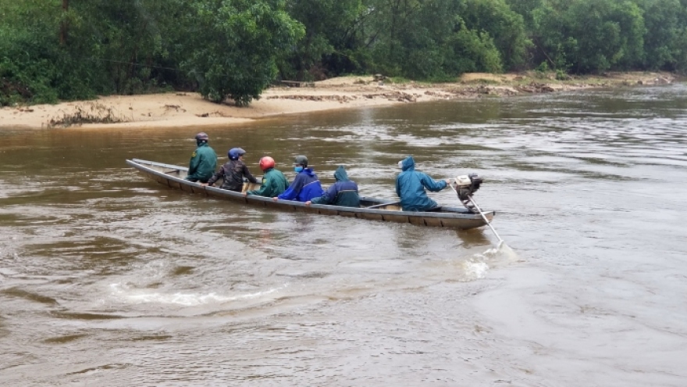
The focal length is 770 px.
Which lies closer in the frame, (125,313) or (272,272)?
(125,313)

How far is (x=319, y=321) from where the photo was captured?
7707mm

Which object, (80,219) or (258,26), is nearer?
(80,219)

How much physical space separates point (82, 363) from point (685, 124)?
25410mm

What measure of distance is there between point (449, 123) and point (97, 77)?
12341mm

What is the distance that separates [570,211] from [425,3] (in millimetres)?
34370

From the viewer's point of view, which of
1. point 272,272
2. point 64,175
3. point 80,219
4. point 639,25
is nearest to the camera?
point 272,272

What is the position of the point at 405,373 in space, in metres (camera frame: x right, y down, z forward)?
(0.52, 1.51, 6.52)

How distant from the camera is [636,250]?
1041 cm

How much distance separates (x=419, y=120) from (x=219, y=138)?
9117mm

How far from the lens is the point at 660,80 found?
61.0m

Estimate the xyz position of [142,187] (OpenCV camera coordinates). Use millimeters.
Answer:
(-3904, -121, 15039)

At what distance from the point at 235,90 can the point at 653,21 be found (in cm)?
4843

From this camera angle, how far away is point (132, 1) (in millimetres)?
25625

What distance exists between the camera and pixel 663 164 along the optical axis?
17812mm

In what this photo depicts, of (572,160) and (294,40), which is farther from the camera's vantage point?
(294,40)

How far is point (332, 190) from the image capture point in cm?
1211

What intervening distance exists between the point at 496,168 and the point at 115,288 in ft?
35.2

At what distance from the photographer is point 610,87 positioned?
2100 inches

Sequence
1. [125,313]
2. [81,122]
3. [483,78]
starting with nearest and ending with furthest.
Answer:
[125,313]
[81,122]
[483,78]

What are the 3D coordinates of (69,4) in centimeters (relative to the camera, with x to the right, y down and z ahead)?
(-888, -613, 2512)

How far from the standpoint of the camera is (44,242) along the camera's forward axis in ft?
34.6

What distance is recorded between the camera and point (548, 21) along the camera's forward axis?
57.7 meters
